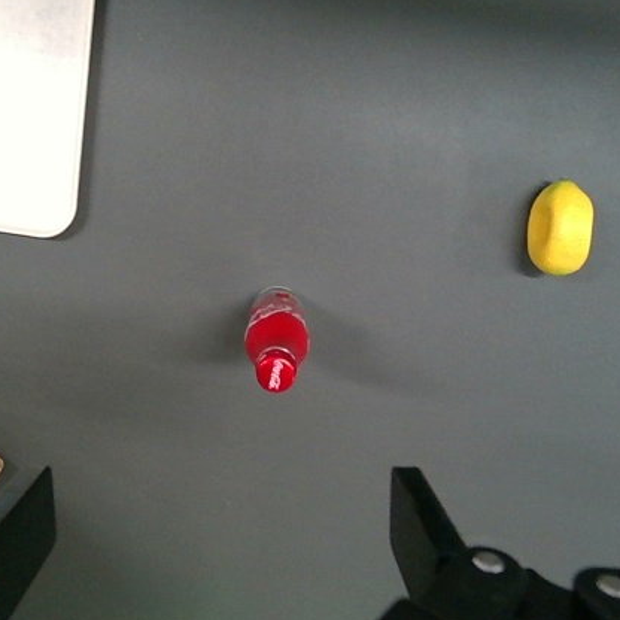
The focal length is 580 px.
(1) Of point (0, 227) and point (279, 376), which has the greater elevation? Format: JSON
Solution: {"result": "point (279, 376)"}
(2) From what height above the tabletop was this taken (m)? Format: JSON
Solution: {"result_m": 0.562}
